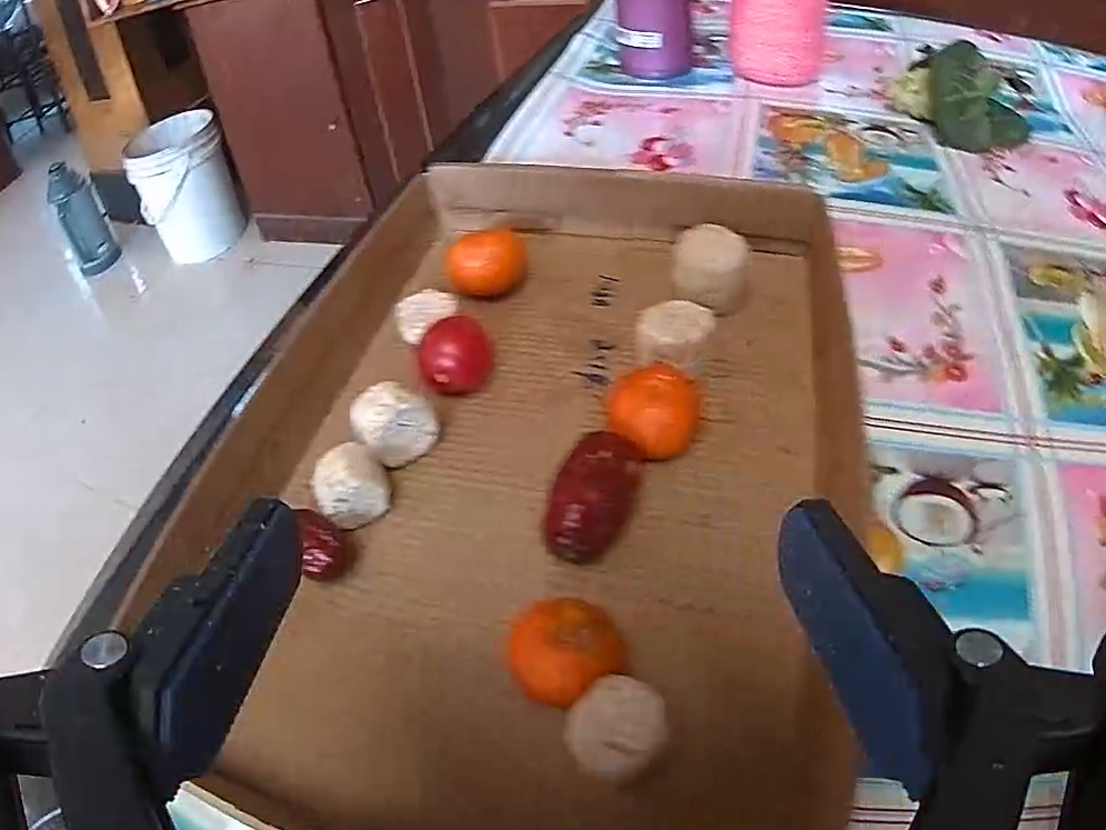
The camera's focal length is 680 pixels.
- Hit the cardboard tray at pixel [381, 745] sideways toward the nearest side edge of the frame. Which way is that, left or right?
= left
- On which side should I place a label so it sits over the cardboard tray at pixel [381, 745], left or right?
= left
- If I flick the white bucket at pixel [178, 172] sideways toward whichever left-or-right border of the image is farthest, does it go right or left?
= right
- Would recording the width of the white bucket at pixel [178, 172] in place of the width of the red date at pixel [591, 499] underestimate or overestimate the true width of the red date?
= overestimate
